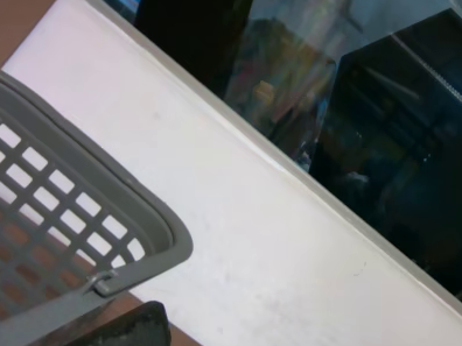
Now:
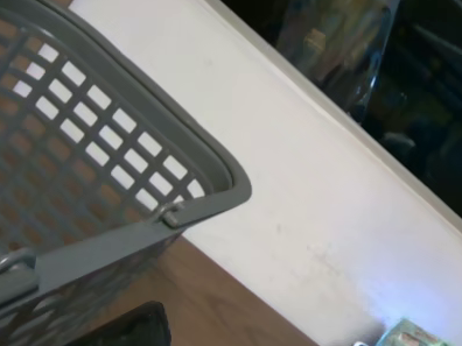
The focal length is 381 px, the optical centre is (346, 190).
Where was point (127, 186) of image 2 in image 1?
[64, 248]
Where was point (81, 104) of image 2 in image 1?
[14, 166]
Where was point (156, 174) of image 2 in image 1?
[95, 234]
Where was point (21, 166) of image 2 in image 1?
out of view
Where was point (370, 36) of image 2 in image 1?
[315, 89]
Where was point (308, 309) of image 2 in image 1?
out of view
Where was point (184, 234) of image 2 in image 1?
[129, 288]
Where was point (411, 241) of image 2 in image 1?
[361, 284]
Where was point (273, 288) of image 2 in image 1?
[224, 339]
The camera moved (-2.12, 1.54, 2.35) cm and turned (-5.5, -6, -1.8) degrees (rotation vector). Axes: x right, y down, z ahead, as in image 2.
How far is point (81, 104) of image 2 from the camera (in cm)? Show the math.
Match in image 1: (14, 166)
Lens distortion: too large to triangulate
Depth ≈ 38.5 cm
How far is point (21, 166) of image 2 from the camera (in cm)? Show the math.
Match in image 1: out of view, so can't triangulate
Depth ≈ 38.7 cm
